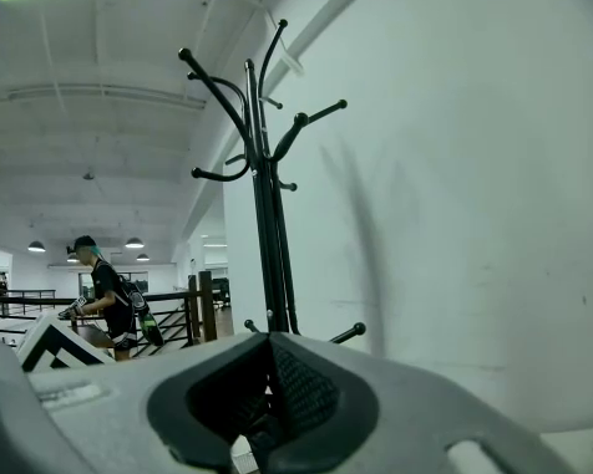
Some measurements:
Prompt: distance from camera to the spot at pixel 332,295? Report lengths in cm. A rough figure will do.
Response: Approximately 60 cm.

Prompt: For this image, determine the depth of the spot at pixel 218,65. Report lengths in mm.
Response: Looks like 1606 mm.

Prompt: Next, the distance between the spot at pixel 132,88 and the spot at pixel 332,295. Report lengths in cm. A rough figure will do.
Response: Straight line: 306 cm.

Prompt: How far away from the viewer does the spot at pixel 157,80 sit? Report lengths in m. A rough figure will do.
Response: 1.50 m or so.

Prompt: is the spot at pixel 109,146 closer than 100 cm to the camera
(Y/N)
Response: N

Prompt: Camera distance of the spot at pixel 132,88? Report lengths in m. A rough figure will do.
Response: That's 1.43 m.

